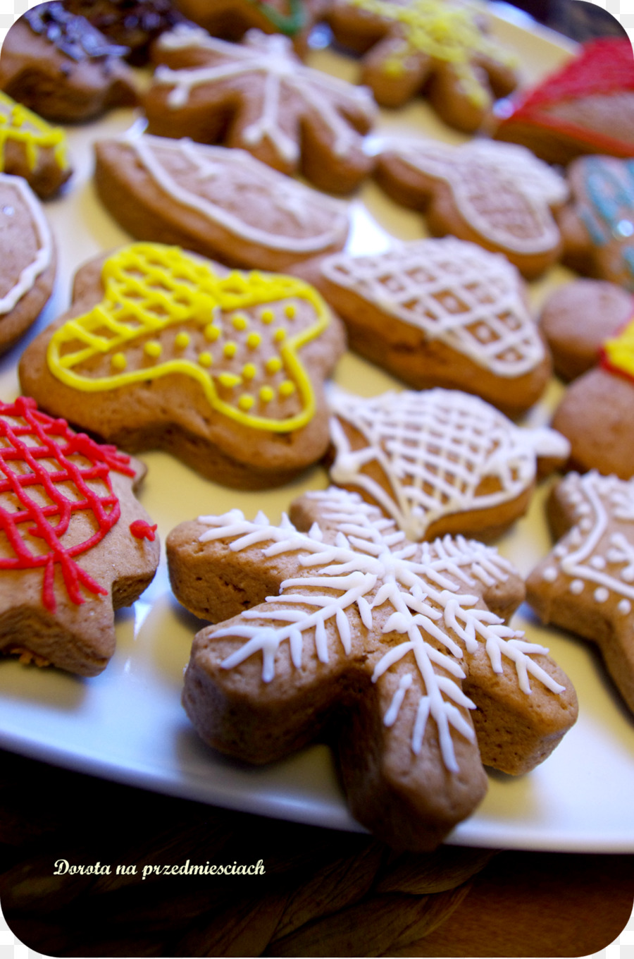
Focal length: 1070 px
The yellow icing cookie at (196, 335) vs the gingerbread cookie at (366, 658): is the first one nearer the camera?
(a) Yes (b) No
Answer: b
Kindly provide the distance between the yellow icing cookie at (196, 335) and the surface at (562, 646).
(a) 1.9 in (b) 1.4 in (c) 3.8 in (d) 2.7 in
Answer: c
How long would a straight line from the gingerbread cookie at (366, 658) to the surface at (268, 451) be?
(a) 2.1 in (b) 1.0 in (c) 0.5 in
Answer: a
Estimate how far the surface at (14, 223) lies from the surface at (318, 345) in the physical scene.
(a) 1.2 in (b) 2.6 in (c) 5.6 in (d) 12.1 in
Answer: b
